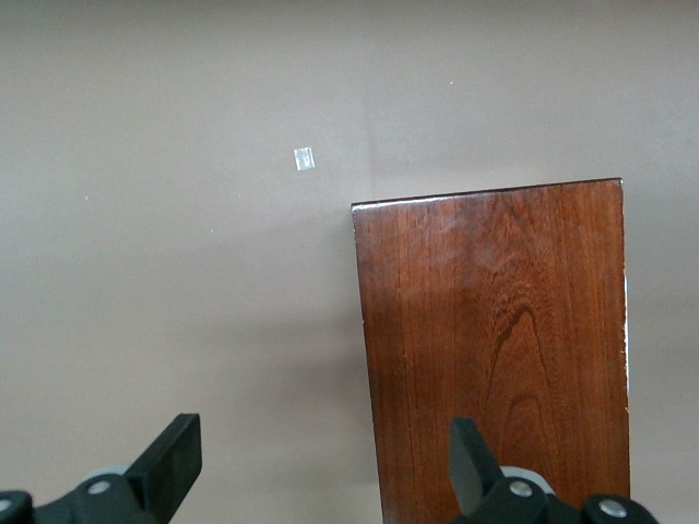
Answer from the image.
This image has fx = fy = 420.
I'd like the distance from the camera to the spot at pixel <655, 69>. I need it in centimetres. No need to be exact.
It's 58 cm away.
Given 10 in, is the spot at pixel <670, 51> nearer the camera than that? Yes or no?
no
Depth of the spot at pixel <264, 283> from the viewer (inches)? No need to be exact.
Around 24 in.
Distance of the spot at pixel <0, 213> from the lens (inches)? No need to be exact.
24 in or so.
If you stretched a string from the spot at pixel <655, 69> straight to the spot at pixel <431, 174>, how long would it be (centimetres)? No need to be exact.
Looks like 34 cm.
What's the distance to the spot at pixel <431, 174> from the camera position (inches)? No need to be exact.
24 in.
